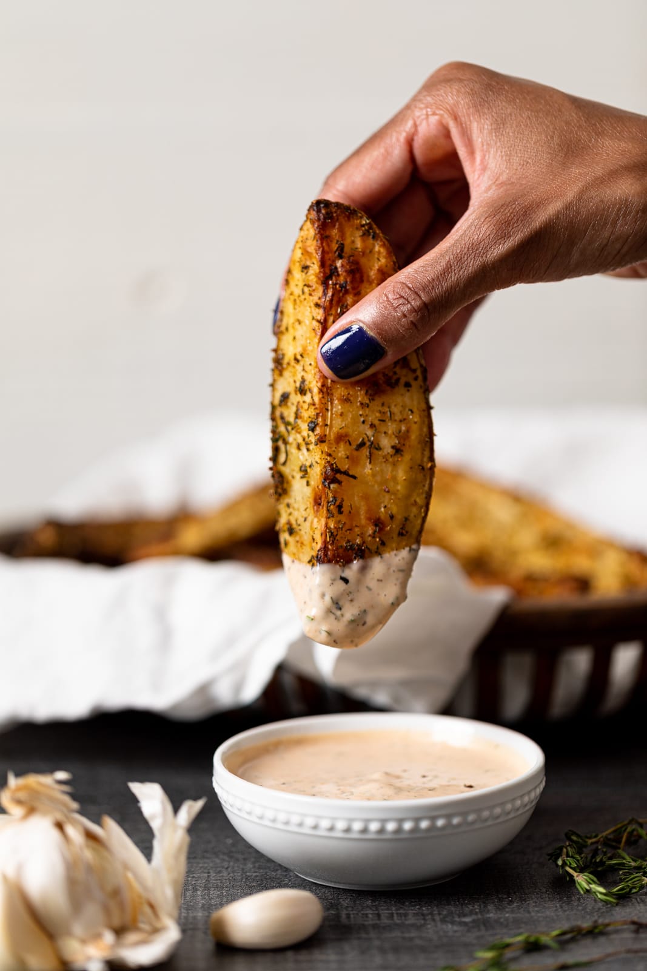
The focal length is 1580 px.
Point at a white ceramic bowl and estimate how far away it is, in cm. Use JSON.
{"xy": [379, 823], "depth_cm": 39.3}
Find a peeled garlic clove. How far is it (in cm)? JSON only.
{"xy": [267, 920], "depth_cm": 38.5}
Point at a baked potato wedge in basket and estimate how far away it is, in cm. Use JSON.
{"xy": [345, 440], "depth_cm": 41.6}
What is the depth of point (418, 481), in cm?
42.6
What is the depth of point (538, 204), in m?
0.437
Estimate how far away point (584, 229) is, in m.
0.446
